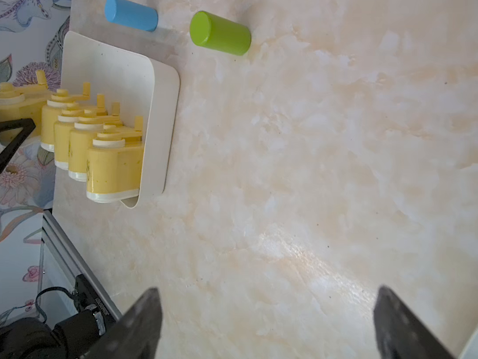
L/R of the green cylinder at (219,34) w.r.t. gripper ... left
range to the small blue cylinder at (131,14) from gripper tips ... 38 centimetres
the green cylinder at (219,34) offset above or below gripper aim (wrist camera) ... 5 centimetres up
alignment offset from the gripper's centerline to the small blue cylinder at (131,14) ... 17 centimetres left and 5 centimetres up
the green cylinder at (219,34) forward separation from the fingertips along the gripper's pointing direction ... 22 centimetres
